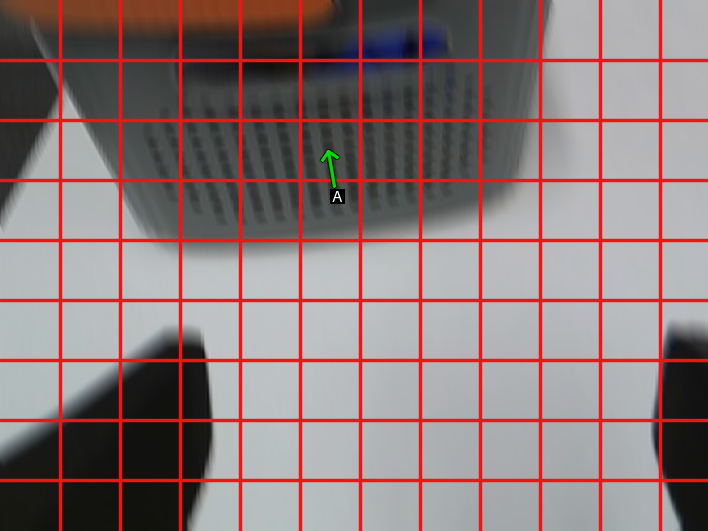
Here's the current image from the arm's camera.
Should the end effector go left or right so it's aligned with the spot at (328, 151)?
left
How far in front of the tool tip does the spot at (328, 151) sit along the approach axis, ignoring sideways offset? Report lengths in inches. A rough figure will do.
10
